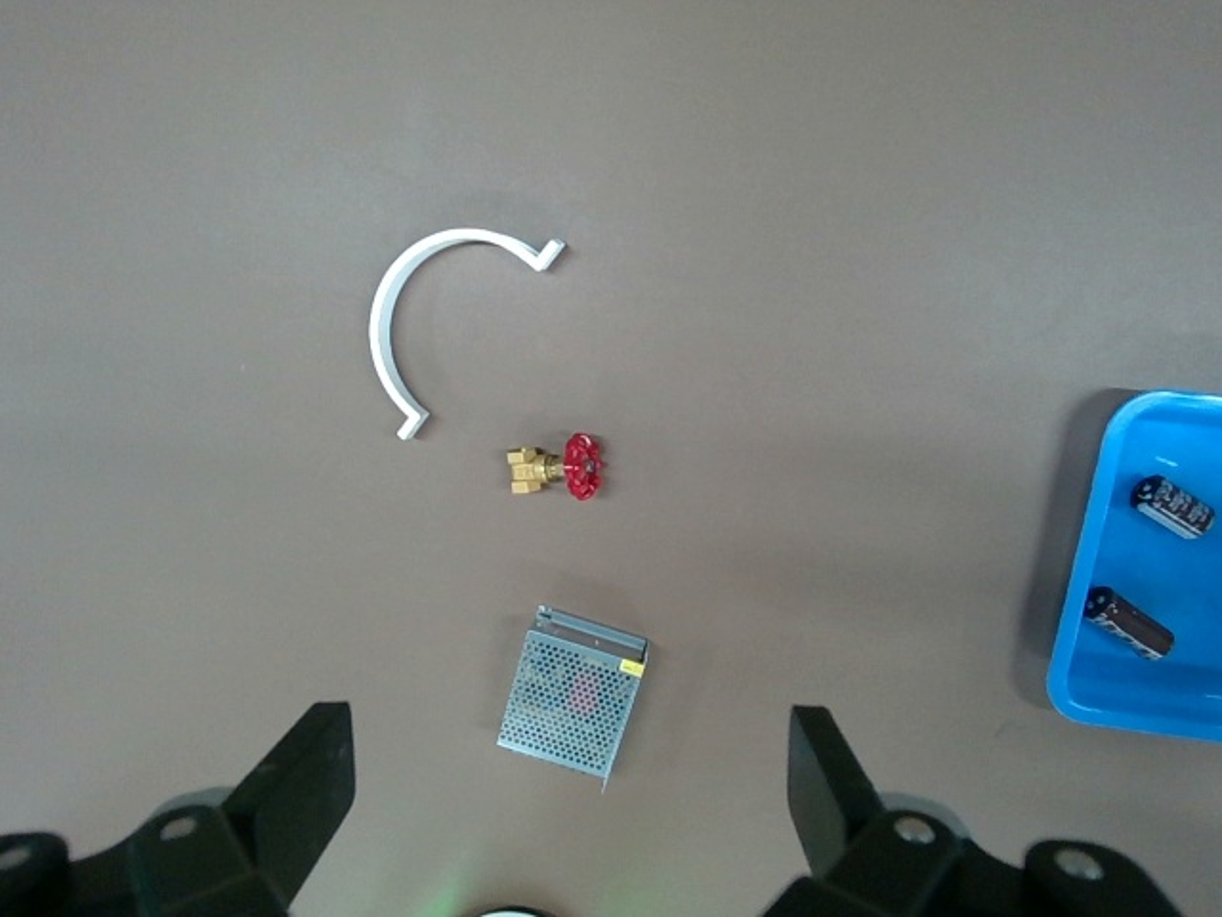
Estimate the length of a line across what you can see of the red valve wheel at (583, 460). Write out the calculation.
Real size ~ 5.0 cm
Edge pixels: (583, 434), (583, 499)
Size in pixels = 499 - 434 = 65 px
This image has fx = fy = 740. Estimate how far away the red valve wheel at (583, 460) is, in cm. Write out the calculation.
Depth = focal length * real size / size in pixels = 740 * 5.0 / 65 = 56.9 cm
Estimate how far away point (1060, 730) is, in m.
0.61
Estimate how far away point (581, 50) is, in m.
0.55
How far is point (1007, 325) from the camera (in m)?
0.56
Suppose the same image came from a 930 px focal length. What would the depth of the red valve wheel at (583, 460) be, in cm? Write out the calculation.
Depth = focal length * real size / size in pixels = 930 * 5.0 / 65 = 71.5 cm
